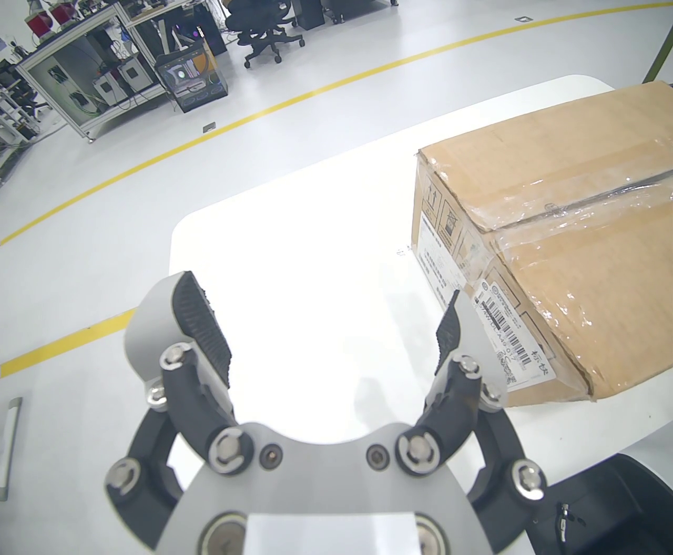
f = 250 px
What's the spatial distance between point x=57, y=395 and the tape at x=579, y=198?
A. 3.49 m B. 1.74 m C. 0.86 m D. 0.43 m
B.
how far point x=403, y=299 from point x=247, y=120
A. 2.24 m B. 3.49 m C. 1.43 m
A.
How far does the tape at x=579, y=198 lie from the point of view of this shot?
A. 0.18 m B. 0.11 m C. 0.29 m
A.
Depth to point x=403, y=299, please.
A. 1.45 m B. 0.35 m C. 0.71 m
B.
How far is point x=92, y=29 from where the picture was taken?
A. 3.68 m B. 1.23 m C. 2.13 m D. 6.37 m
C.
